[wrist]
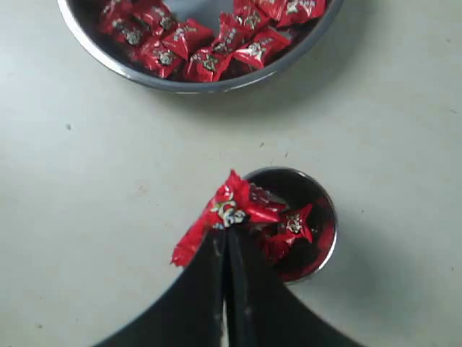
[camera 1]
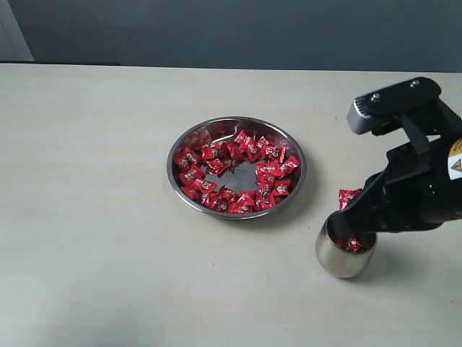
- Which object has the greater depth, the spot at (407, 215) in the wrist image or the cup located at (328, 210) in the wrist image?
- the spot at (407, 215) in the wrist image
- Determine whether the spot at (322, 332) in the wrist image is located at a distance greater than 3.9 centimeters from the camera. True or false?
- true
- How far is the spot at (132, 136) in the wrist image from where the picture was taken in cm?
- roughly 29.7 centimeters
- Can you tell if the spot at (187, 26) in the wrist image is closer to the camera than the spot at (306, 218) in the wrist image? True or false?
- false
